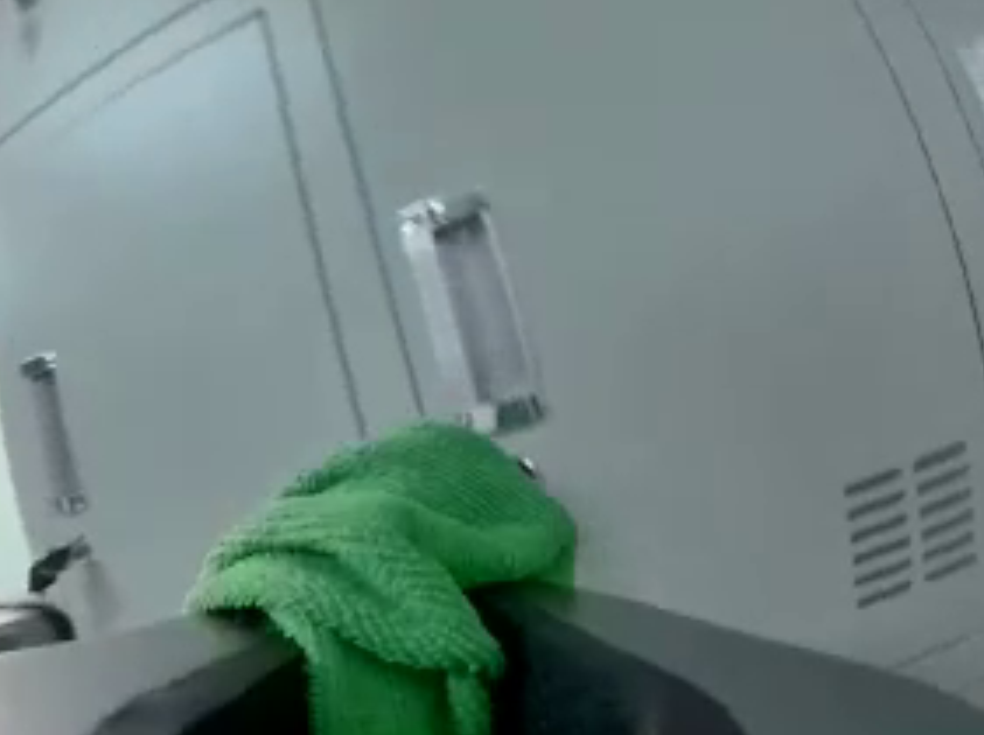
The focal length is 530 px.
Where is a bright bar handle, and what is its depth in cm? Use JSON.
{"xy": [467, 309], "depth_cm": 23.9}
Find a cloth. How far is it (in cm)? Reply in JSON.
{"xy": [386, 610], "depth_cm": 7.9}
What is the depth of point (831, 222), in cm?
19.8
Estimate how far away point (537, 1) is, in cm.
23.3
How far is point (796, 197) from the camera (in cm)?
20.3
